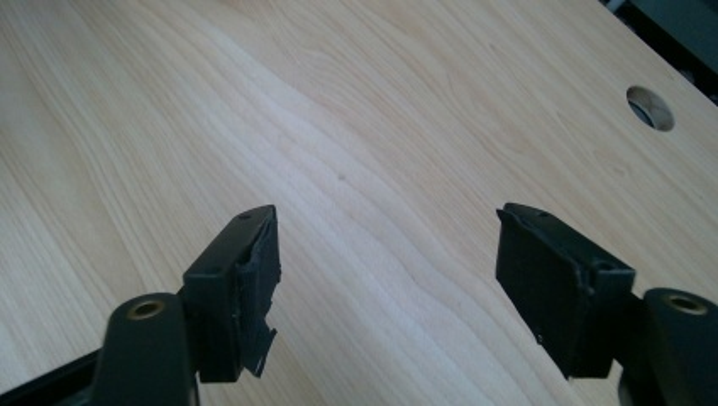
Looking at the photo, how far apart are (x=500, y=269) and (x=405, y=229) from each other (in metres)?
0.10

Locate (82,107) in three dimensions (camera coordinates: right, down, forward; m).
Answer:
(-0.136, -0.047, 0.180)

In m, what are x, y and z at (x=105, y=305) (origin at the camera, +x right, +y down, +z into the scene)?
(-0.102, 0.042, 0.148)

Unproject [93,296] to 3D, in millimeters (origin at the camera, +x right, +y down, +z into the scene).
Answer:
(-107, 38, 148)

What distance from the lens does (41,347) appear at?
0.14m

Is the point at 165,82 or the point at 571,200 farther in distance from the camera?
the point at 571,200

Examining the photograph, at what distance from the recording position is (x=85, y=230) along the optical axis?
6.19 inches

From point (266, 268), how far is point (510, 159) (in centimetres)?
20.7

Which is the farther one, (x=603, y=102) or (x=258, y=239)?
(x=603, y=102)

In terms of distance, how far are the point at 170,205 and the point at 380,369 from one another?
123mm

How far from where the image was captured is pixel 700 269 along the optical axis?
250mm

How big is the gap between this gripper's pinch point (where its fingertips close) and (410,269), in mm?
86

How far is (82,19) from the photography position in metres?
0.20

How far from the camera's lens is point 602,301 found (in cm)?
6.6

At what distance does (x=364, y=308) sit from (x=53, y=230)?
0.14 meters

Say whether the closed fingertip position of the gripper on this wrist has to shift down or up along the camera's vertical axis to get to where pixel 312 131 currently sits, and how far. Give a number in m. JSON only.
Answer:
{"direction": "up", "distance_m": 0.048}

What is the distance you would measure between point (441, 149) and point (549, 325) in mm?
167

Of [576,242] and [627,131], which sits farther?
[627,131]

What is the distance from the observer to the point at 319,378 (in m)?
0.16

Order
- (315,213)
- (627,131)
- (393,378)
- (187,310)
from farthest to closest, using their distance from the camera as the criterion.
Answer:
(627,131) → (315,213) → (393,378) → (187,310)

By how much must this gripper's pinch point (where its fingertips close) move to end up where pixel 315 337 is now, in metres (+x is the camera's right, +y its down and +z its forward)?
(-0.028, 0.054, 0.052)

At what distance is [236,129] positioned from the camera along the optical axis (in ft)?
0.65

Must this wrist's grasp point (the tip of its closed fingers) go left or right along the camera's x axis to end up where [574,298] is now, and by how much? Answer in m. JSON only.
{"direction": "right", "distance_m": 0.032}

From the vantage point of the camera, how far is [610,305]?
0.217ft

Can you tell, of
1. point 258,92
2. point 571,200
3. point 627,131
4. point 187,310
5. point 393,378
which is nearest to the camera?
point 187,310

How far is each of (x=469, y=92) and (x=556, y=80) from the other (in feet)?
0.30

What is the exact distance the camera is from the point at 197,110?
197 mm
